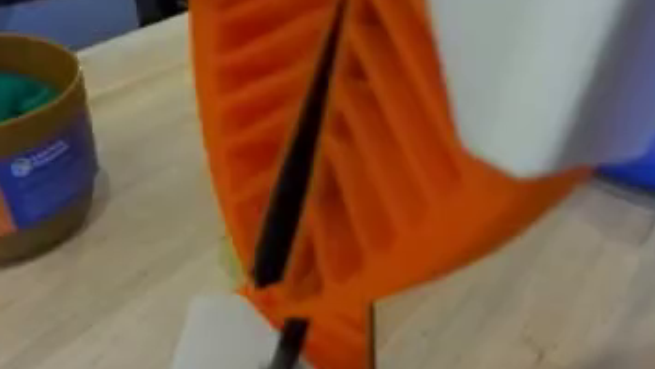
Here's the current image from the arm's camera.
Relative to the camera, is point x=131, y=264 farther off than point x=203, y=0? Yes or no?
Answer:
yes
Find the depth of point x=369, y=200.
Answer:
4.8 in
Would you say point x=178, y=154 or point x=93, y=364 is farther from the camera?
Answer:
point x=178, y=154
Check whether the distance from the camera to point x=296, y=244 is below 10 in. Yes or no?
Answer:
yes
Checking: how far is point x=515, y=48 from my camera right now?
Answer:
2.7 in
